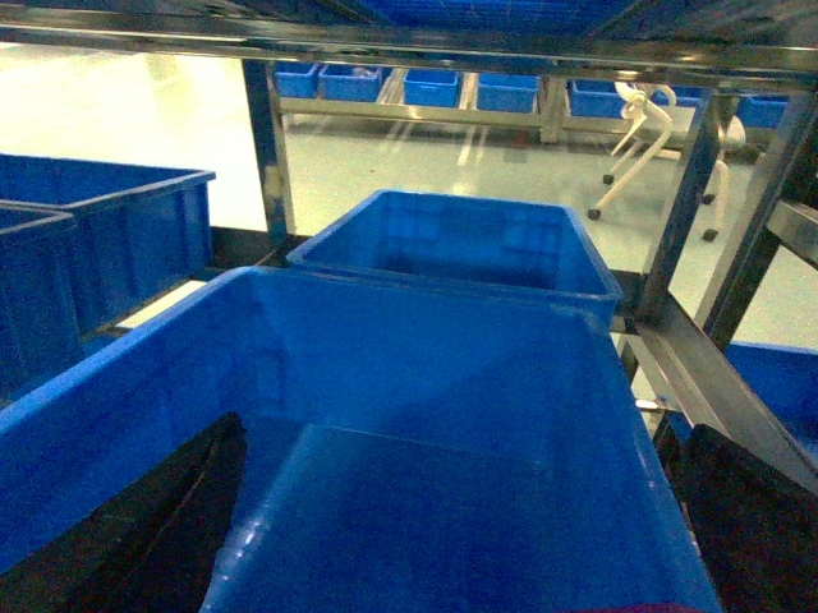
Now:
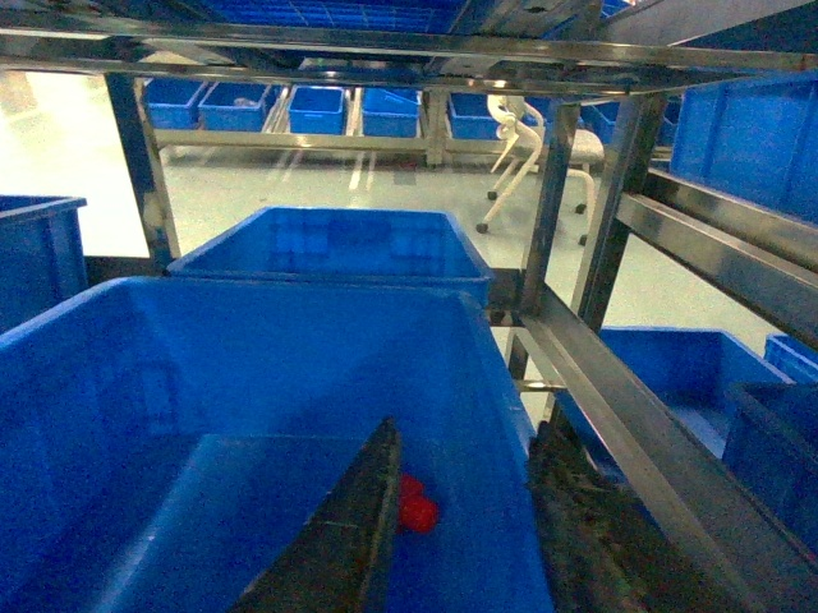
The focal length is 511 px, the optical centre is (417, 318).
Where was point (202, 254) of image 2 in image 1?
[319, 243]
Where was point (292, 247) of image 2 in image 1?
[402, 231]
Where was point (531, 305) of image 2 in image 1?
[649, 314]
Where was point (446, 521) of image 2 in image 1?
[547, 558]
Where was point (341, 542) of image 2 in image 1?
on the gripper
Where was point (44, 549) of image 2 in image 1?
hidden
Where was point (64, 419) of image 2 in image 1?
[187, 404]
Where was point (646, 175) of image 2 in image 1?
[812, 181]
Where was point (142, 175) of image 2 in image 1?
[266, 151]
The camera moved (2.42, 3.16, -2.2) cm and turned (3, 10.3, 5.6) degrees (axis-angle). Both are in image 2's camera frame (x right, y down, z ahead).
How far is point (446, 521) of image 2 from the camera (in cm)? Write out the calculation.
In image 1: (547, 558)
Lens distortion: small
Corrected for the turn = (547, 558) rotated by (-3, -10.3, -5.6) degrees = (478, 573)
Parallax in y = 573 - 521 = 52 px
Pixels from centre = 573 - 318 = 255 px
Depth = (focal length * move down - pixels from centre * move ahead) / parallax = (511 * 3.16 - 255 * (-2.2)) / 52 = (1614.76 - (-561)) / 52 = 2175.76 / 52 = 41.8 cm
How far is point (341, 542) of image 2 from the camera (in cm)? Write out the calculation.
In image 1: it moves with the camera, so can't triangulate
Estimated depth ~ 6.7 cm
